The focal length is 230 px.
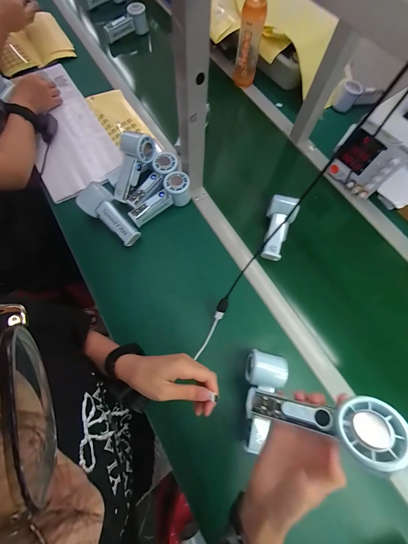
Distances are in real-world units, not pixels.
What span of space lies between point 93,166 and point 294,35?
714mm

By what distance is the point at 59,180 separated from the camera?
0.627 m

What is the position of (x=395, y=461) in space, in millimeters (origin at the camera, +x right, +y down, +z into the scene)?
(161, 159, 192)

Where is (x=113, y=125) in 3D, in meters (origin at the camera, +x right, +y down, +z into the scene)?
(-0.252, -0.406, 0.632)

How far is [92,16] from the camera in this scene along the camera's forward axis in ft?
2.989

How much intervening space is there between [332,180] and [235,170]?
21.26 inches

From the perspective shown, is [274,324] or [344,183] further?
[344,183]

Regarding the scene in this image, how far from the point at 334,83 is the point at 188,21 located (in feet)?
1.313

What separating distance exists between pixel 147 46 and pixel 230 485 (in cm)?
132.7

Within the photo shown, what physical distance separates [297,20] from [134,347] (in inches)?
38.43

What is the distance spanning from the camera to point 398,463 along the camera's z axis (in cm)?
19.0

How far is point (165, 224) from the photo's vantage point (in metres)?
0.529

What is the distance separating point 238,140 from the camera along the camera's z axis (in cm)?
93.8

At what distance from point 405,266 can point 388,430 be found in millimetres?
664

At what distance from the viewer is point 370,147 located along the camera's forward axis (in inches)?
19.54

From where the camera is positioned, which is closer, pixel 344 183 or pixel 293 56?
pixel 344 183

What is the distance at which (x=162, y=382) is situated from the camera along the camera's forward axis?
285 mm

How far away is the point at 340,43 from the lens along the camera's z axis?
1.426ft

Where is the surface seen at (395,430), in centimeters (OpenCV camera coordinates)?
(17.1, 14.1, 20.3)

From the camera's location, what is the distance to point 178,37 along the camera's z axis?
30.0cm

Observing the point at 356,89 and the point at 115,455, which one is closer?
the point at 115,455

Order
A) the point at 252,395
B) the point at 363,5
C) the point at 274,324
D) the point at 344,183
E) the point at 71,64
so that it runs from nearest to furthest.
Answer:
1. the point at 363,5
2. the point at 252,395
3. the point at 274,324
4. the point at 344,183
5. the point at 71,64

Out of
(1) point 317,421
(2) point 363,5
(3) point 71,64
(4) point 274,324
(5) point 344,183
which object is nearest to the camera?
(2) point 363,5
